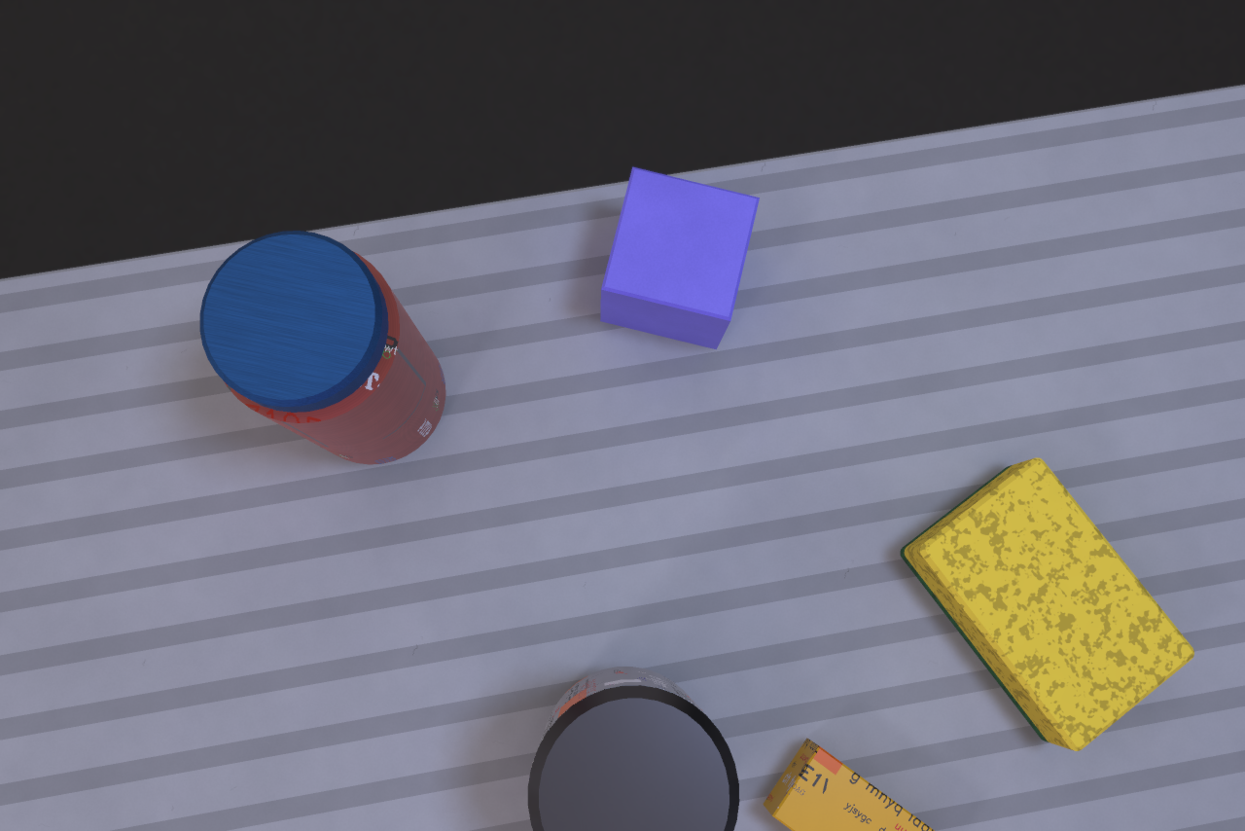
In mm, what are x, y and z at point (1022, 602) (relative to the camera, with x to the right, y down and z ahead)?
(171, 80, 463)

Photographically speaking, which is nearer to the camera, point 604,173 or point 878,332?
point 878,332

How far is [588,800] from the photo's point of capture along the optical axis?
14.67 inches

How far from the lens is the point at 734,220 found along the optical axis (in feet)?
1.523

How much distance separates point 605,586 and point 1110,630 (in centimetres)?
21.9

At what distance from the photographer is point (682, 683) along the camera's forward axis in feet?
1.598

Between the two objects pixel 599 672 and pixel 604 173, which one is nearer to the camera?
pixel 599 672

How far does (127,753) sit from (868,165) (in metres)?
0.437

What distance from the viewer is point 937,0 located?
143.3 centimetres

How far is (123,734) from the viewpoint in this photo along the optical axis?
0.477 metres

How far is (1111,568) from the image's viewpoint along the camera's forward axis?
1.531ft

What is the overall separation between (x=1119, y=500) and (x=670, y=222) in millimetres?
248

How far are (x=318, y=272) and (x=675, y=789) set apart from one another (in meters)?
0.214

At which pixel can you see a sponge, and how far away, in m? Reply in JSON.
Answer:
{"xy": [1047, 604], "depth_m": 0.463}

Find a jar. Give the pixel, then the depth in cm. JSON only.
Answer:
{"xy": [322, 347], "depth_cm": 35.9}

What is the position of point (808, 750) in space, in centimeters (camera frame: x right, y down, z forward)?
(8.1, 14.5, 46.8)

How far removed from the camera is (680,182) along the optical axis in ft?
1.530

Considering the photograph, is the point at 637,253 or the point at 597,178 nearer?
the point at 637,253

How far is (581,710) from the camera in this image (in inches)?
14.90
